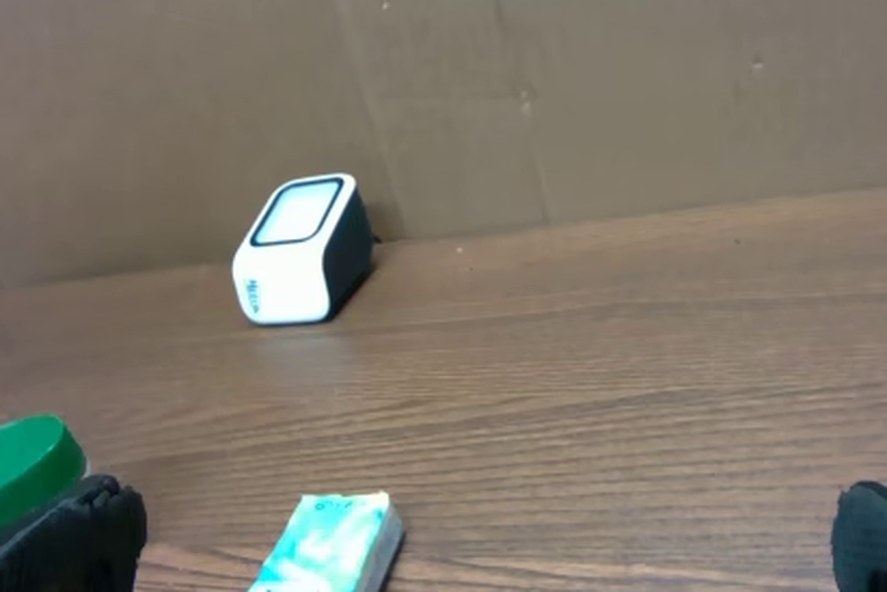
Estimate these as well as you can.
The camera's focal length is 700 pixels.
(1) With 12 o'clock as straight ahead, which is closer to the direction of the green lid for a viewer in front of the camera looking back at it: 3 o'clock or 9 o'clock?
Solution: 3 o'clock
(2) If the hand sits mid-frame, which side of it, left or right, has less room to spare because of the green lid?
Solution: left
